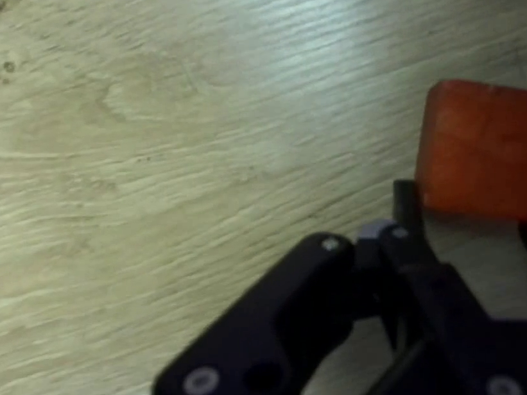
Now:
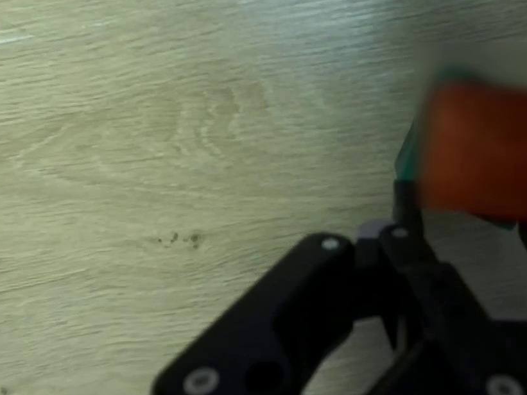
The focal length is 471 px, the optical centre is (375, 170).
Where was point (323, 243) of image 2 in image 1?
on the gripper
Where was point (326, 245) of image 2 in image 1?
on the gripper
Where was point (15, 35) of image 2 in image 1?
hidden
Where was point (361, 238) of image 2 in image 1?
on the gripper
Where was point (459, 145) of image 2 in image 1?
moved
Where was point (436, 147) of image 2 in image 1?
moved
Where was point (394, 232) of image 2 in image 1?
on the gripper
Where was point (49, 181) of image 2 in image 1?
out of view
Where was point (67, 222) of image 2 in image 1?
out of view
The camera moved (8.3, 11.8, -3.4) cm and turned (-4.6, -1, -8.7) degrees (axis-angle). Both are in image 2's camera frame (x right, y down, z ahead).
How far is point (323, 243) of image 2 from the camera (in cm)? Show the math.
In image 1: it moves with the camera, so can't triangulate
Depth ≈ 11.7 cm
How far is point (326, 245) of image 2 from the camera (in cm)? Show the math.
In image 1: it moves with the camera, so can't triangulate
Depth ≈ 11.7 cm
